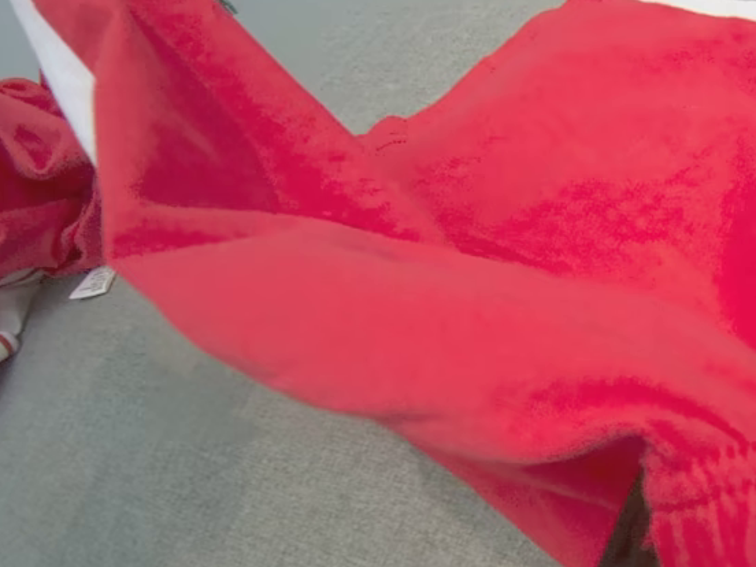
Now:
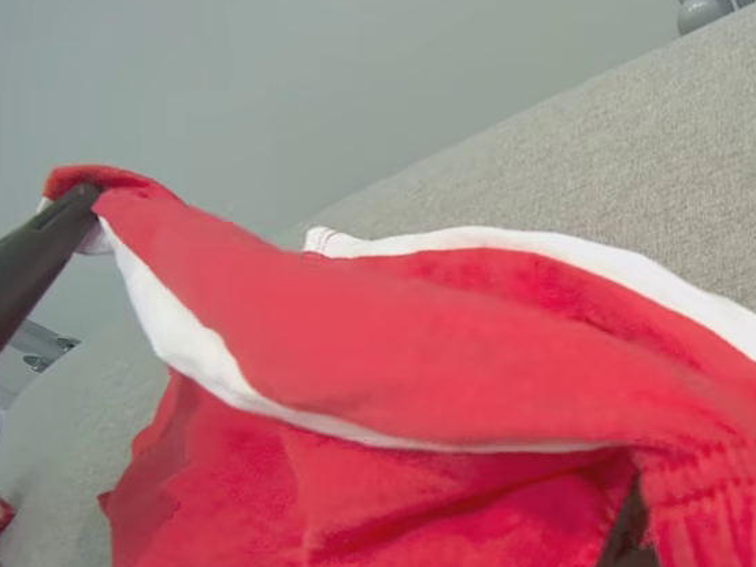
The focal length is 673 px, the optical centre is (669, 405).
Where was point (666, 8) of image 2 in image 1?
out of view
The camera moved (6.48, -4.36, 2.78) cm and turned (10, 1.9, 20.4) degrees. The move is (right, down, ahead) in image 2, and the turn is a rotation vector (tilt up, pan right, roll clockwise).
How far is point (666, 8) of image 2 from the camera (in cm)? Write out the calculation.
In image 1: out of view, so can't triangulate
Depth: about 55.5 cm
